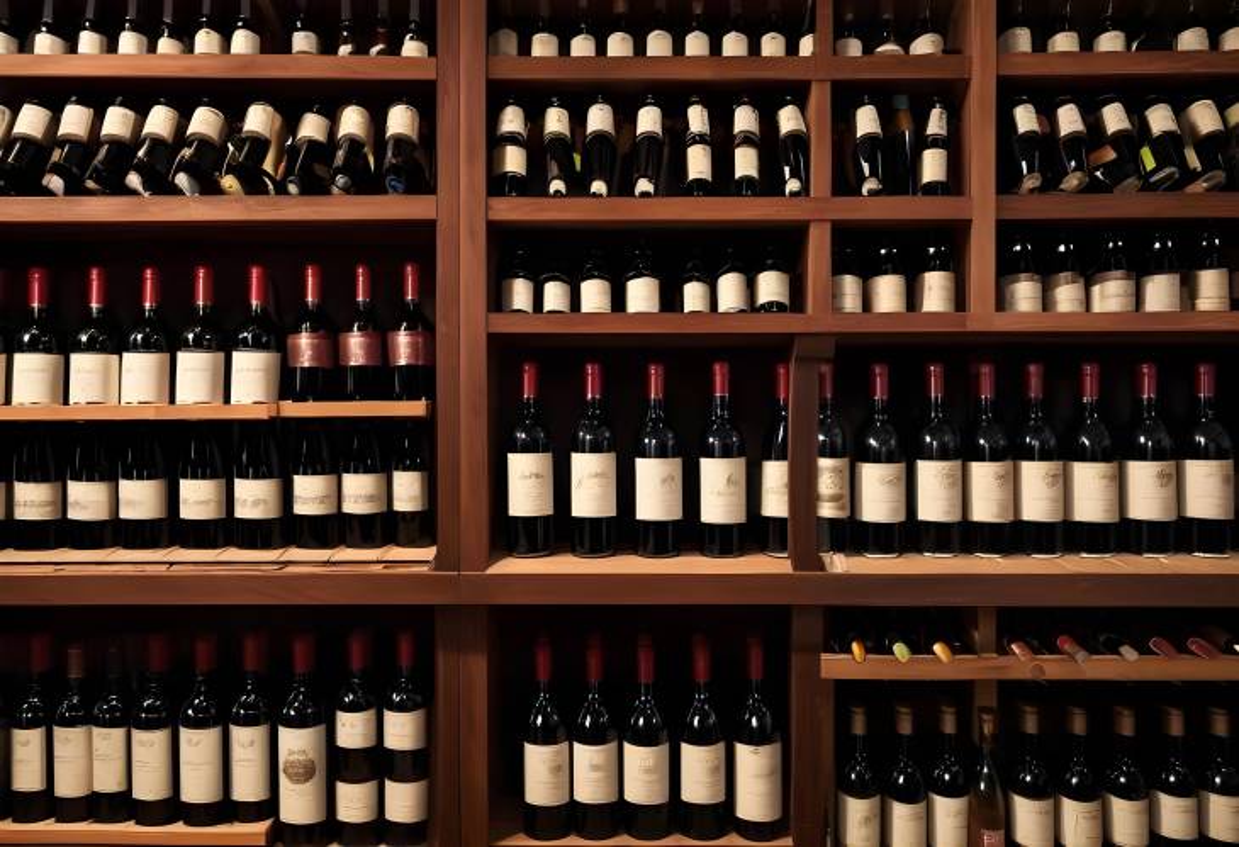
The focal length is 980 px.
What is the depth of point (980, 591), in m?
1.413
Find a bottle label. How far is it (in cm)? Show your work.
Location: (302, 774)
Edges: (302, 730), (302, 825)
Apparent span = 825 − 730 = 95 px
Actual span ≈ 14.1 cm
Distance from the camera = focal length × actual span ÷ apparent span = 980 × 14.1 ÷ 95 = 145.5 cm
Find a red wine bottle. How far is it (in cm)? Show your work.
Location: (594, 756)
Edges: (593, 635), (596, 839)
Apparent span = √((596 − 593)² + (839 − 635)²) = 204 px
Actual span ≈ 30.6 cm
Distance from the camera = focal length × actual span ÷ apparent span = 980 × 30.6 ÷ 204 = 147.0 cm
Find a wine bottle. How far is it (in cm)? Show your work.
Location: (530, 474)
Edges: (530, 362), (530, 555)
Apparent span = 555 − 362 = 193 px
Actual span ≈ 29.9 cm
Distance from the camera = focal length × actual span ÷ apparent span = 980 × 29.9 ÷ 193 = 151.8 cm
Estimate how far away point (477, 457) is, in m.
1.450
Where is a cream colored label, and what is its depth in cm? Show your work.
Location: (201, 764)
Edges: (201, 730), (201, 802)
Apparent span = 802 − 730 = 72 px
Actual span ≈ 10.6 cm
Distance from the camera = focal length × actual span ÷ apparent span = 980 × 10.6 ÷ 72 = 144.3 cm
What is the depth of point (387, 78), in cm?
145.2
